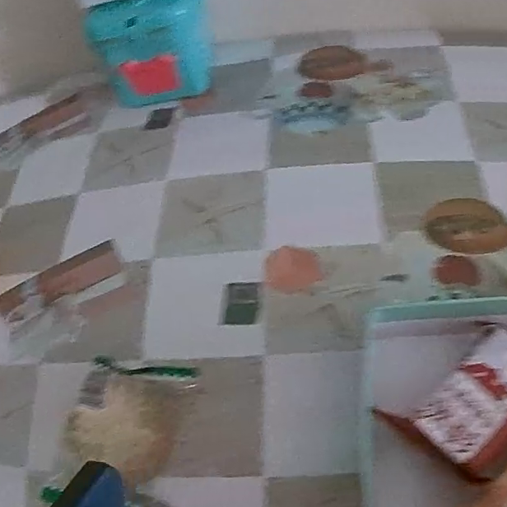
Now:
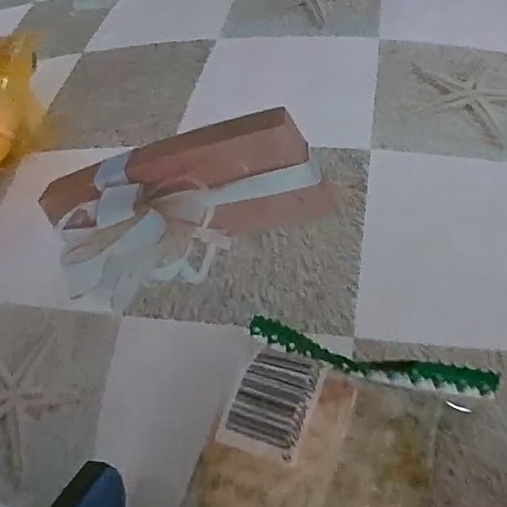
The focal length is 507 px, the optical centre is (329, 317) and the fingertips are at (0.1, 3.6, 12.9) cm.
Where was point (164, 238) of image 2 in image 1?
[57, 322]
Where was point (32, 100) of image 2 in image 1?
out of view
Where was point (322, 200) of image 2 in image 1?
[129, 292]
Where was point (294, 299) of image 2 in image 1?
[115, 344]
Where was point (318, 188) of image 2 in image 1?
[127, 285]
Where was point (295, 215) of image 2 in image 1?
[116, 302]
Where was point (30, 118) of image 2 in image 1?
out of view
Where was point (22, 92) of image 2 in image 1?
out of view
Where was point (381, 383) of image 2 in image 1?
[138, 377]
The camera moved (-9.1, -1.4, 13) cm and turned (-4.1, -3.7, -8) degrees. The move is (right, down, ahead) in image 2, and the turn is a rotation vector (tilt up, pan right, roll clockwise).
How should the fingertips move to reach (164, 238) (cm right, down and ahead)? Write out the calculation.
Same point in image 1: (57, 322)
Lens distortion: too large to triangulate
Estimated depth ~ 14.8 cm
Right of the camera ~ -5.0 cm
Down from the camera ~ -2.4 cm
From the fingertips = (right, down, depth) - fingertips = (-5.0, -2.4, 14.8) - (0.1, 3.6, 12.9) = (-5.1, -6.0, 1.9) cm
Between the fingers? no
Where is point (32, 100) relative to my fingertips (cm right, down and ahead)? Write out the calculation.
Same point in image 1: out of view, so can't triangulate
Estimated depth ~ 15.5 cm
Right of the camera ~ -11.2 cm
Down from the camera ~ -8.2 cm
From the fingertips = (right, down, depth) - fingertips = (-11.2, -8.2, 15.5) - (0.1, 3.6, 12.9) = (-11.3, -11.8, 2.6) cm
Between the fingers? no
